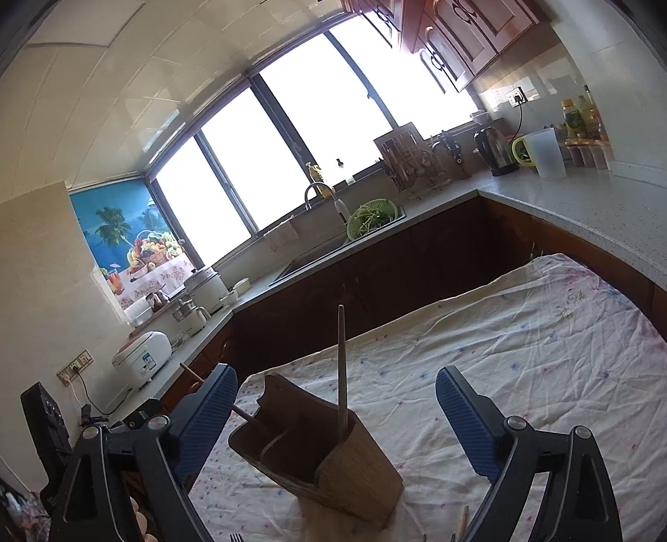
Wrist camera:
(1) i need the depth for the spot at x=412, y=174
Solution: 4.5 ft.
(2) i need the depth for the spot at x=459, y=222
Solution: 3.5 ft.
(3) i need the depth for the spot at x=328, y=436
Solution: 0.7 ft.
